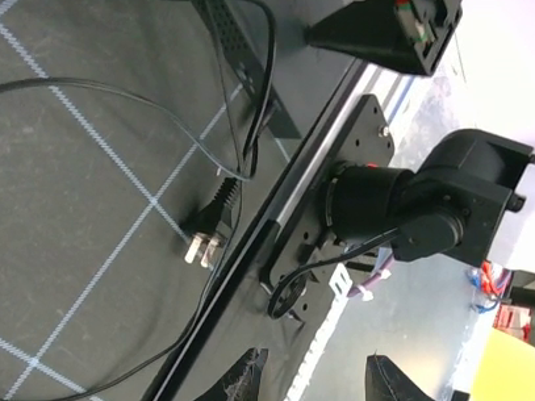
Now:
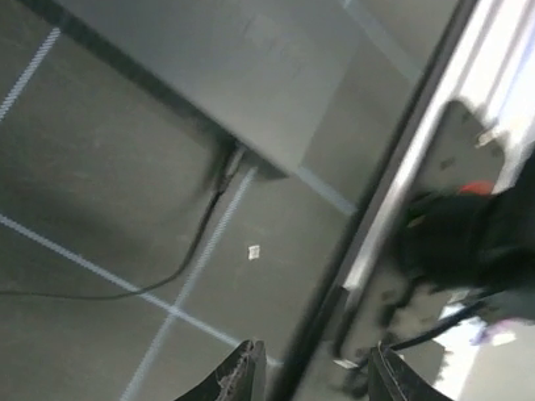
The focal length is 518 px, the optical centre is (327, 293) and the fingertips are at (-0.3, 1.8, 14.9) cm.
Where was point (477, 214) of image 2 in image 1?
[395, 176]
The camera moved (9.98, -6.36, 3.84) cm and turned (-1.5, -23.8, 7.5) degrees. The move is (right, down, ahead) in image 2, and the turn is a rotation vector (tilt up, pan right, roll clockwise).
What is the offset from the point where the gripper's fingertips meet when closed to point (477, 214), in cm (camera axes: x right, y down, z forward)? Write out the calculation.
Match in image 1: (395, 176)
Lens distortion: small
With the camera's turn undone = (395, 176) rotated by (1.5, 23.8, -7.5) degrees = (621, 118)
Shift in x = 621 - 477 = 144 px
Pixels from centre = 621 - 327 = 294 px
Depth = (focal length * move right - pixels from centre * move ahead) / shift = (518 * 9.98 - 294 * 3.84) / 144 = (5169.64 - 1128.96) / 144 = 4040.68 / 144 = 28.1 cm
Right of the camera = (x - centre x) * depth / focal length = (477 - 327) * 28.1 / 518 = 8.1 cm
Down from the camera = (y - centre y) * depth / focal length = (214 - 293) * 28.1 / 518 = -4.3 cm
Offset = (right, down, depth) - fingertips = (8.1, -4.3, 28.1) - (-0.3, 1.8, 14.9) = (8.4, -6.1, 13.2) cm
Between the fingers? no
